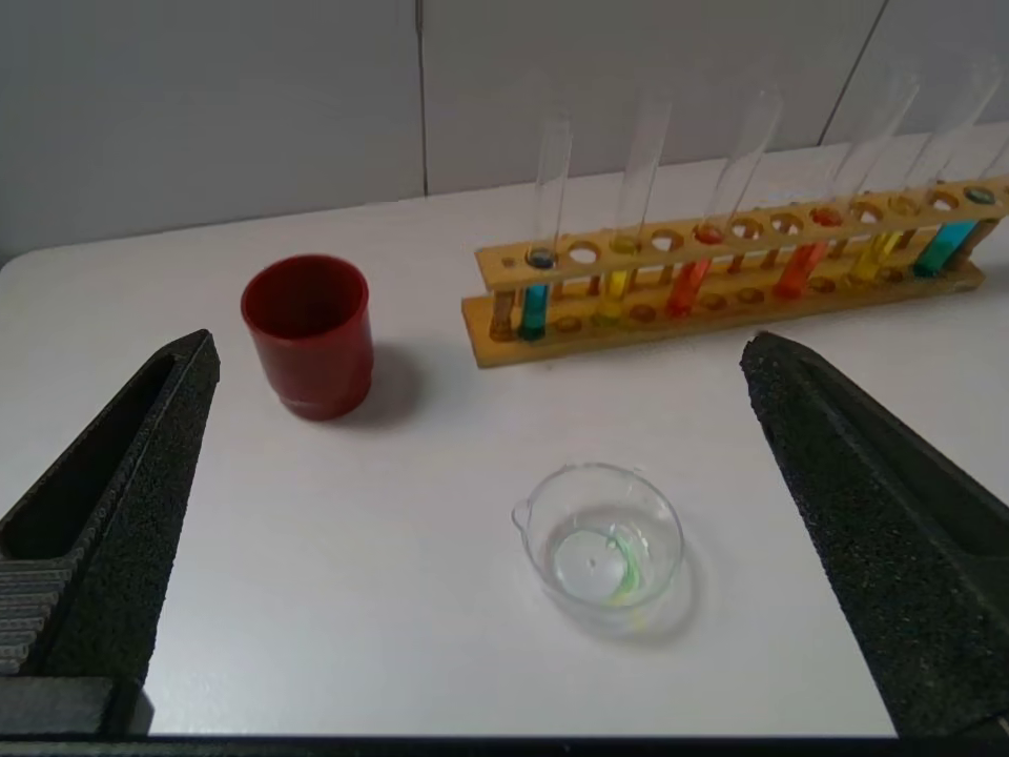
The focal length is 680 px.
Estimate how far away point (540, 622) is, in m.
0.38
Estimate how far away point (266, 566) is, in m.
0.41
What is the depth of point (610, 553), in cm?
40.1
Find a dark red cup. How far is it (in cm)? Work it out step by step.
Location: (303, 301)
Edges: (288, 257), (348, 411)
Span in the image = √((348 - 288)² + (411 - 257)²) = 165 px
Real span ≈ 11.1 cm
Depth = focal length · real span / span in the image = 680 · 11.1 / 165 = 45.7 cm
